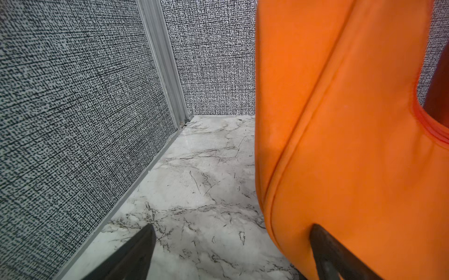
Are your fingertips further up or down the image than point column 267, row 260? The fingertips are further up in the image.
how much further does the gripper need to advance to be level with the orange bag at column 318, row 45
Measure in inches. Depth-wise, along the approach, the orange bag at column 318, row 45 lies in front of the fingers by 0.9 inches.
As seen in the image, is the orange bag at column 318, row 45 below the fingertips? No.
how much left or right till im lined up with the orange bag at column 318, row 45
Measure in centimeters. For the fingers to line up with the orange bag at column 318, row 45, the hand should shift 4.1 centimeters right.
